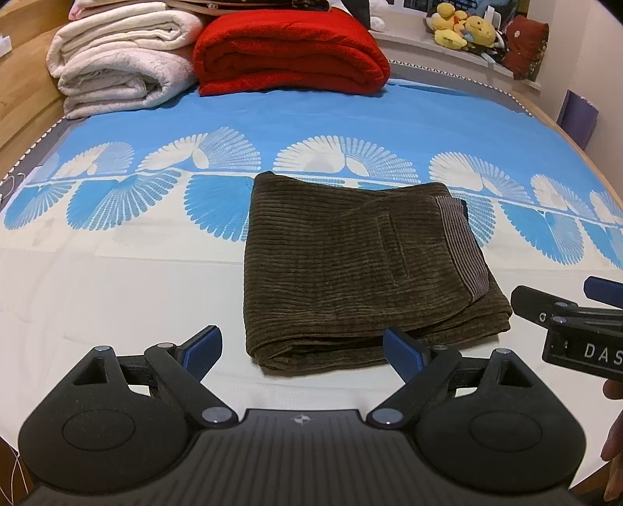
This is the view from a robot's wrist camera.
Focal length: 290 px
Question: How far back is the bed sheet at pixel (351, 117) relative to the dark olive corduroy pants at pixel (351, 273), as seen by the camera in cm?
Answer: 33.1

Question: How far back is the surface at (436, 96) relative to the surface at (83, 238), as seen by the camera in cm?
Answer: 41.5

Question: How far back is the surface at (511, 170) relative to the surface at (305, 375), as seen by the camera in cm?
Answer: 27.0

Question: How far back is the surface at (360, 97) relative to the surface at (66, 273), as seen by the camera in cm?
Answer: 38.6

Question: What depth does the camera see the folded red blanket at pixel (287, 55) at in cm?
Answer: 63.6

Question: How far away from the viewer does the surface at (340, 122) sit in cm?
Answer: 63.3

Question: Determine the distance from the folded red blanket at pixel (287, 55) to the dark olive corduroy pants at pixel (351, 273). Report lengths in cm.
Answer: 65.6

